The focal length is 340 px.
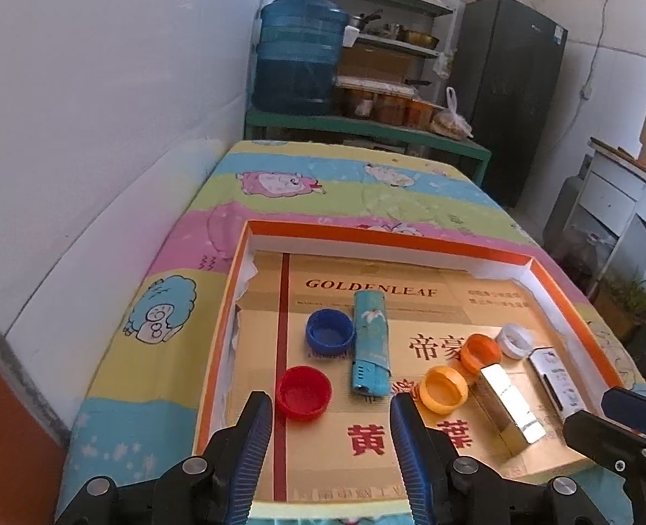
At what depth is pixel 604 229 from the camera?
44.67 inches

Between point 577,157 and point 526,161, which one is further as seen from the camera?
point 526,161

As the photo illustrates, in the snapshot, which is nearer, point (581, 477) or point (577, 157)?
point (581, 477)

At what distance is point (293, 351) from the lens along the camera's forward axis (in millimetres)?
209

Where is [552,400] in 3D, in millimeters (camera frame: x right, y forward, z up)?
(174, 196, -98)

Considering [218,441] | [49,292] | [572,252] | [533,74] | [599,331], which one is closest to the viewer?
[218,441]

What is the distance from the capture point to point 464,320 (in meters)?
0.26

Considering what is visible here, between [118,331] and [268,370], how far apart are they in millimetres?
117

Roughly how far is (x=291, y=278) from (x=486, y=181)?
2193 mm

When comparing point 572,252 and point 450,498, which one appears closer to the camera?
point 450,498

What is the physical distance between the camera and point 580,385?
0.701 feet

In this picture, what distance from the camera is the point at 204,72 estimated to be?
40.4 cm

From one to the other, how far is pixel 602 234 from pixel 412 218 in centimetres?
136.3

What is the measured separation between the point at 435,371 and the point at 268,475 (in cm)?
11.9

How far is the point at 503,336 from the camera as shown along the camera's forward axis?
0.758 feet

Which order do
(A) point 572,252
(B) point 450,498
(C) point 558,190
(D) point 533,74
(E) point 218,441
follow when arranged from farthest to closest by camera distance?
(C) point 558,190
(D) point 533,74
(A) point 572,252
(E) point 218,441
(B) point 450,498

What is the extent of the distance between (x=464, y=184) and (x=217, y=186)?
0.47 m

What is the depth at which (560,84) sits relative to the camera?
1.72m

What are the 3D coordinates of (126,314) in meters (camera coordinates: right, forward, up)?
(-0.150, 0.225, -0.034)

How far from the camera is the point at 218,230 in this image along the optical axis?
336mm

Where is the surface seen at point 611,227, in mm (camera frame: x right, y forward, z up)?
(1200, 1039, 205)

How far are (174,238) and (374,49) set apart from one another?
217.1cm

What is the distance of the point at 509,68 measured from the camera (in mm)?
1610
